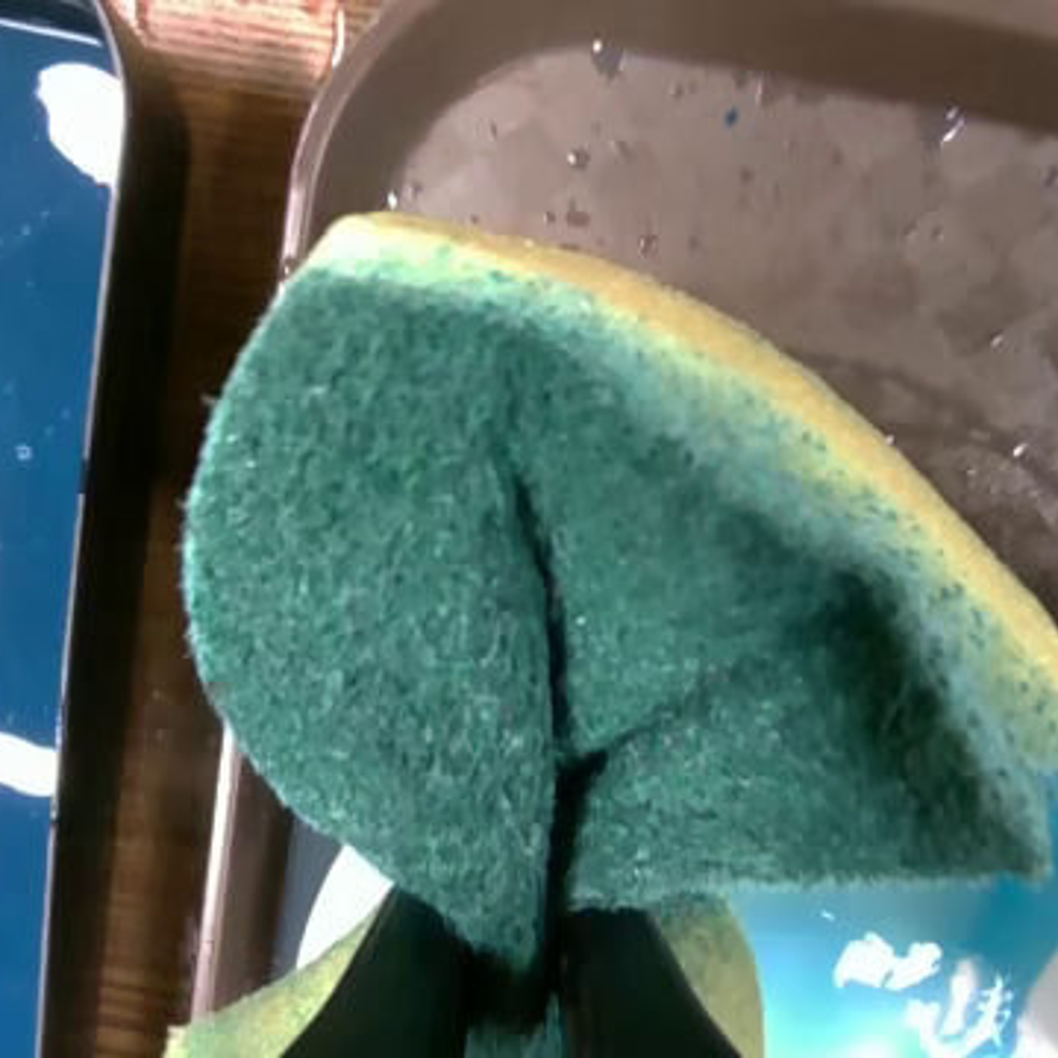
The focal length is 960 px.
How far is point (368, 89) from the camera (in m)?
0.146
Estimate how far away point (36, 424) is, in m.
0.173
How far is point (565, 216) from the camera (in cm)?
16.1
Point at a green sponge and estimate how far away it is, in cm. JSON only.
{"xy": [568, 548], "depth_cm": 7.1}
